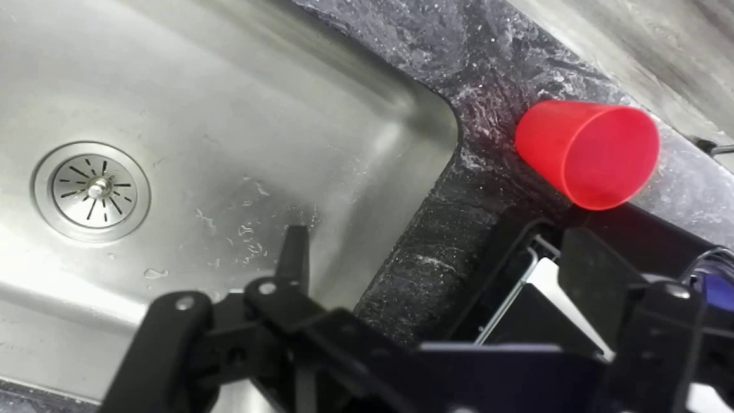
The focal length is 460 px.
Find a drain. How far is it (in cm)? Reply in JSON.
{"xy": [91, 187], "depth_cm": 50.6}
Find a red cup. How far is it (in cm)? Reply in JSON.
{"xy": [595, 161], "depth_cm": 35.9}
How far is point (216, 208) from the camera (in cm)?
53.8
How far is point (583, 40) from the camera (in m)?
1.292
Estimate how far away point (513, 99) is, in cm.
39.6
